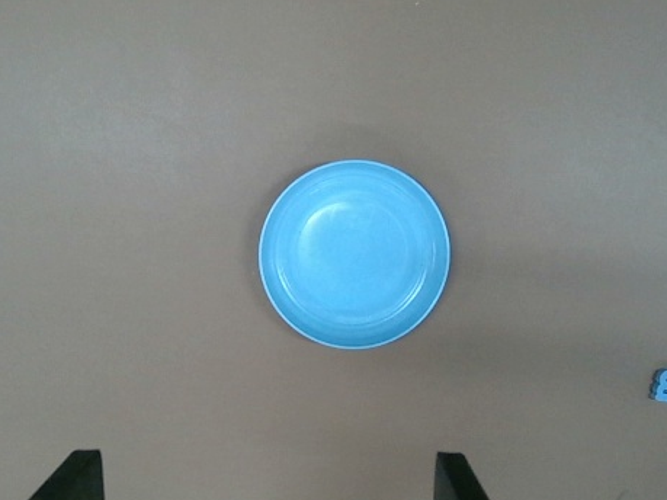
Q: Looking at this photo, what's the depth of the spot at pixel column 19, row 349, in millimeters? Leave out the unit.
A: 612
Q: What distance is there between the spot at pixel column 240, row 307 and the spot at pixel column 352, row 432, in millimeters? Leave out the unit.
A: 192
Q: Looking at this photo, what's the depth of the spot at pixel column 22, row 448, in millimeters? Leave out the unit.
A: 624
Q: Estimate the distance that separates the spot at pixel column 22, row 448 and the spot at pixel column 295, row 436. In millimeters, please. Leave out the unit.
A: 319
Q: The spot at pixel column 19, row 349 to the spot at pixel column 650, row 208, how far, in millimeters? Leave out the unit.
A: 714
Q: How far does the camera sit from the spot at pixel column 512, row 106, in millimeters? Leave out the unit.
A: 608
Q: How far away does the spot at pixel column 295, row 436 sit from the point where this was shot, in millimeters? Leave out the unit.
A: 636
